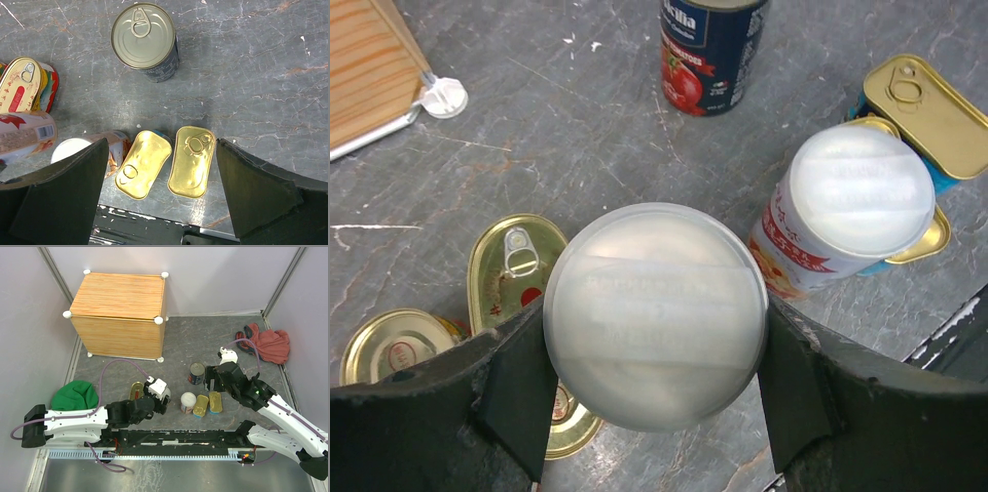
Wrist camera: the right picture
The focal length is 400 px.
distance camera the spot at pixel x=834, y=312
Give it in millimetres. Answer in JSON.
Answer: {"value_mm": 281}
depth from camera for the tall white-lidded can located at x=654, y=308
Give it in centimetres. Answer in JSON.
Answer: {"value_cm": 11.4}
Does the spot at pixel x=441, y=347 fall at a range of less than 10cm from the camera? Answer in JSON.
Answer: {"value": false}
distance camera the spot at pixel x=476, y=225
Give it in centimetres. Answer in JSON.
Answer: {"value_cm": 30.0}
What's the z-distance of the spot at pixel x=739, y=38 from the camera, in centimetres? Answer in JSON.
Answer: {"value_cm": 25.2}
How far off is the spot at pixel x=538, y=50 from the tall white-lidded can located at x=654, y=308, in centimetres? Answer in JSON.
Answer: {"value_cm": 32.1}
